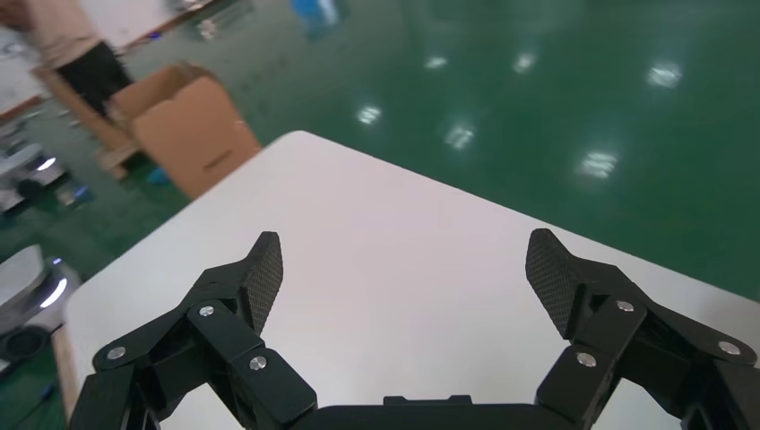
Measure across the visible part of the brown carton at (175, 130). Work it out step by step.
Actual size ~ 26.5 cm
Endpoints: (147, 152), (226, 93)
Size in the image = sqrt((226 - 147)**2 + (152 - 93)**2) = 99 px
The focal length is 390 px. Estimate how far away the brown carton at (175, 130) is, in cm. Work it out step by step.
Depth = focal length * actual size / size in the image = 390 * 26.5 / 99 = 104.4 cm
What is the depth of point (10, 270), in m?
1.859
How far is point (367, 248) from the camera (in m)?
0.556
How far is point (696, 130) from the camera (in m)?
1.231
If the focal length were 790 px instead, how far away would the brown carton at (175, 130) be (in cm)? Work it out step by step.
Depth = focal length * actual size / size in the image = 790 * 26.5 / 99 = 211.5 cm
